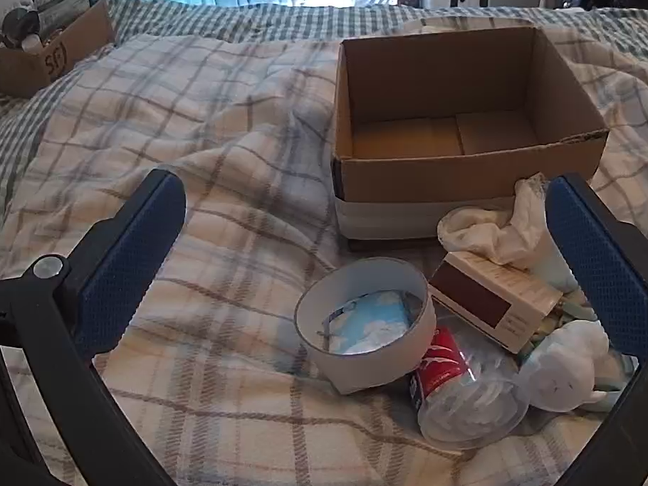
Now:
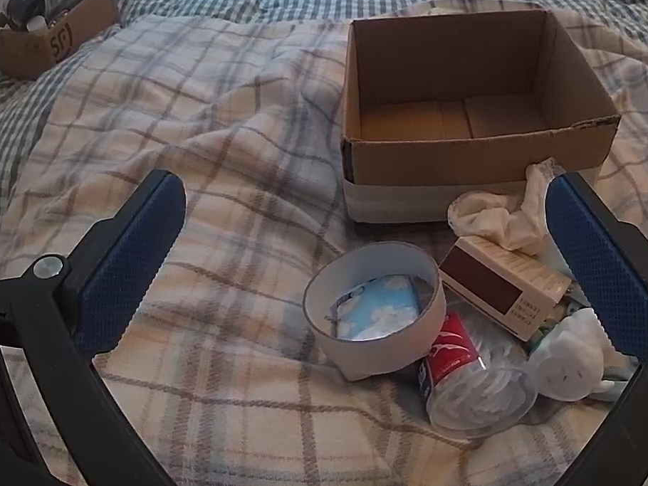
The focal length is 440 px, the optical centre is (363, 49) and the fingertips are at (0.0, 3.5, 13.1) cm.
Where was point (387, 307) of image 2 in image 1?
[378, 322]
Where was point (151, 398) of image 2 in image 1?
[145, 410]
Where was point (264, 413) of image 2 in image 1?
[257, 425]
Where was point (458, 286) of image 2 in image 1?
[448, 300]
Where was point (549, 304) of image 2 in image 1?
[538, 317]
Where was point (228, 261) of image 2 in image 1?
[222, 277]
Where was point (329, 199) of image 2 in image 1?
[321, 216]
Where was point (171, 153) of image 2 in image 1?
[166, 168]
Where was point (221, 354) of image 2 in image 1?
[215, 368]
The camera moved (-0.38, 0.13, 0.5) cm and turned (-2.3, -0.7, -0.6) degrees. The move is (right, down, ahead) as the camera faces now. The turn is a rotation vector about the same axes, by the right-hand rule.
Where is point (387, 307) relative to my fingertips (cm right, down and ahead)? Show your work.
Match in image 1: (378, 322)
Lens distortion: too large to triangulate
Depth by eye ≈ 22.4 cm
Right of the camera ≈ 1.4 cm
Down from the camera ≈ 15.1 cm
From the fingertips = (right, down, depth) - fingertips = (1.4, 15.1, 22.4) - (0.0, 3.5, 13.1) = (1.4, 11.6, 9.3) cm
Is that point where the fingertips would close? no
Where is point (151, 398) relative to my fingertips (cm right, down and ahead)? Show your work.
Match in image 1: (145, 410)
Lens distortion: too large to triangulate
Depth by eye ≈ 14.1 cm
Right of the camera ≈ -10.2 cm
Down from the camera ≈ 16.8 cm
From the fingertips = (right, down, depth) - fingertips = (-10.2, 16.8, 14.1) - (0.0, 3.5, 13.1) = (-10.2, 13.3, 1.0) cm
Is that point where the fingertips would close? no
